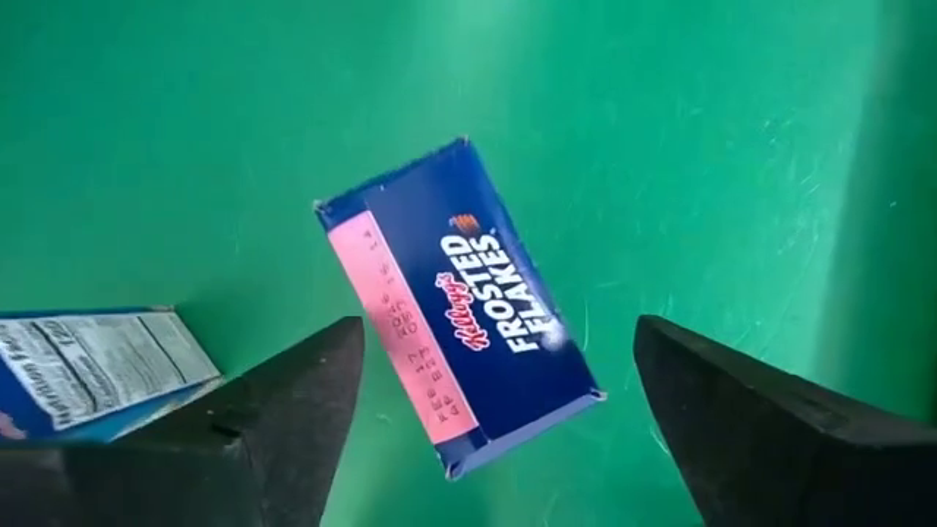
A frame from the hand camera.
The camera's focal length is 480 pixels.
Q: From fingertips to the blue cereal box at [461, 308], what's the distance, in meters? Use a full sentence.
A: From the fingertips, the distance to the blue cereal box at [461, 308] comes to 0.021m.
